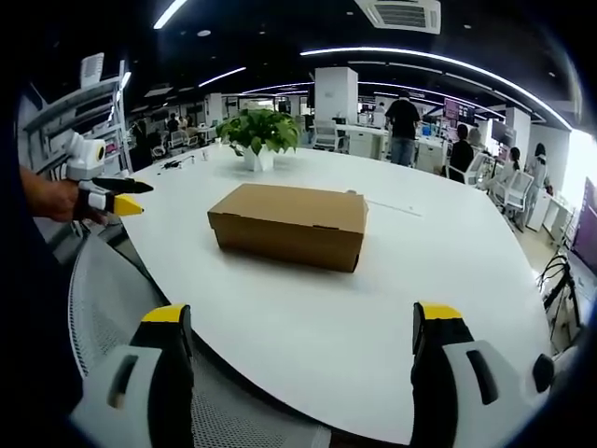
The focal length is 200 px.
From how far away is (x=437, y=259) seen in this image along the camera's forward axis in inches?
14.11

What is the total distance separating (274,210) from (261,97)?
22.427ft

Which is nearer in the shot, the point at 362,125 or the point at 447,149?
the point at 447,149

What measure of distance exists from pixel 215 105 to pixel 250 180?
6677mm

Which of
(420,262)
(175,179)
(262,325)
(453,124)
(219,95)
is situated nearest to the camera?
(262,325)

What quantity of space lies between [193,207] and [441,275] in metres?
0.719

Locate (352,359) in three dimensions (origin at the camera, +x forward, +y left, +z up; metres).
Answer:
(0.206, -0.070, -0.184)

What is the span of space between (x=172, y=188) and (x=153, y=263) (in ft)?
1.810

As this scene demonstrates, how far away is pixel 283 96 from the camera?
18.255 ft

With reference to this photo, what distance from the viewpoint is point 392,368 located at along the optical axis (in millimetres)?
184

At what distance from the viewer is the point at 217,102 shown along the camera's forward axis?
18.140 feet

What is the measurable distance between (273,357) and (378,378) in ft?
0.464

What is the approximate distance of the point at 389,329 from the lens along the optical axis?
0.240 metres

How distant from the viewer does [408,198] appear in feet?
2.069

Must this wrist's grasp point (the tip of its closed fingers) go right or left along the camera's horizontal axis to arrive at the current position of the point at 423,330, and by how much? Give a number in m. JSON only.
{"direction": "right", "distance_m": 0.048}

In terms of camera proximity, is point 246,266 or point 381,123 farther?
point 381,123

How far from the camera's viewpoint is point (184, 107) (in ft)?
16.839

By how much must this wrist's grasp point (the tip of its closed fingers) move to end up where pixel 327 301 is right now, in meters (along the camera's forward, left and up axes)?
(0.167, -0.035, -0.075)

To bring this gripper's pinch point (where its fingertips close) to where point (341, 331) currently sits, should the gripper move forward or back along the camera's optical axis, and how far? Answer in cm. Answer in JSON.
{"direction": "forward", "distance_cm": 11.8}

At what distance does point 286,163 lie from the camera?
3.265 feet

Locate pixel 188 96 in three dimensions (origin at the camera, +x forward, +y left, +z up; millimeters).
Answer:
(5066, 3856, 4342)

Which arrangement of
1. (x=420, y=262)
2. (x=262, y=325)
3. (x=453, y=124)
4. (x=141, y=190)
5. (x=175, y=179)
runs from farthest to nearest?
(x=453, y=124)
(x=175, y=179)
(x=420, y=262)
(x=141, y=190)
(x=262, y=325)

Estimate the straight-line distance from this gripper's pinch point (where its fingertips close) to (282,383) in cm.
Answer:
15.8

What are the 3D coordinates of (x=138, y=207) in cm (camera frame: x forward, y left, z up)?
(21.0, 22.8, 1.9)

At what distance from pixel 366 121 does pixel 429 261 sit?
227.92 inches

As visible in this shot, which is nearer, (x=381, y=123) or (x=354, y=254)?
(x=354, y=254)

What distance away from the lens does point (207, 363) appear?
0.206 meters
